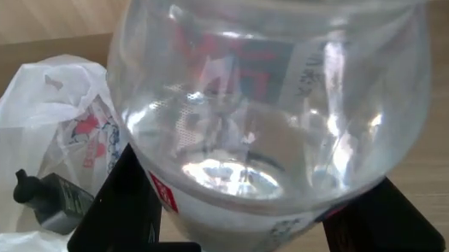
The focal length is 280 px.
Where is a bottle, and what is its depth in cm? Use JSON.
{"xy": [60, 202], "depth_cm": 32.8}
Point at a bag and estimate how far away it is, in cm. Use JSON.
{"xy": [47, 132], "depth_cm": 46.9}
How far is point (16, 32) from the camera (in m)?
0.616
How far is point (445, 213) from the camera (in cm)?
35.2
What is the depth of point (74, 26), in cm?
59.6
